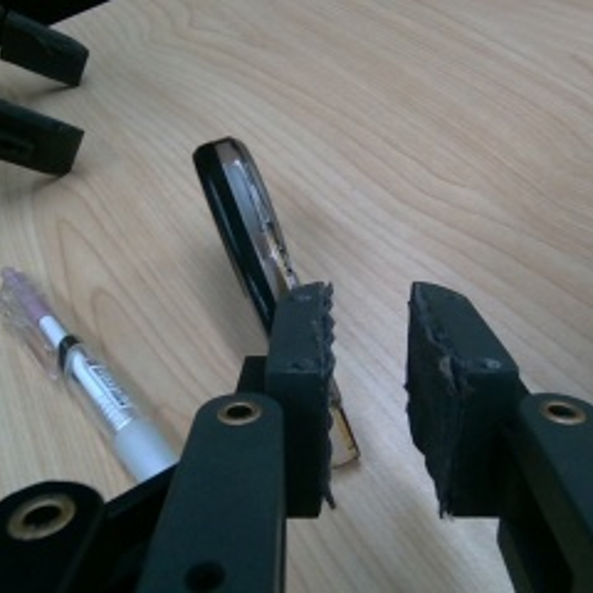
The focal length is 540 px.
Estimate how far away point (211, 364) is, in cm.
16.5
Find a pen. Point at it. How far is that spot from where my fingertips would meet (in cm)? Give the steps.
Where the fingertips would meet: at (366, 337), depth ~ 11.2 cm
Pen: at (147, 453), depth ~ 14.0 cm
Ahead = object depth - fingertip depth = 14.0 - 11.2 = 2.8 cm
Right of the fingertips ~ -5.5 cm
Down from the fingertips ~ 3.3 cm
Straight-line distance = sqrt(ahead**2 + right**2 + down**2) = sqrt(2.8**2 + (-5.5)**2 + 3.3**2) = 7.0 cm
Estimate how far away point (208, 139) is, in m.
0.24
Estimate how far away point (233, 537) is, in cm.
5.2
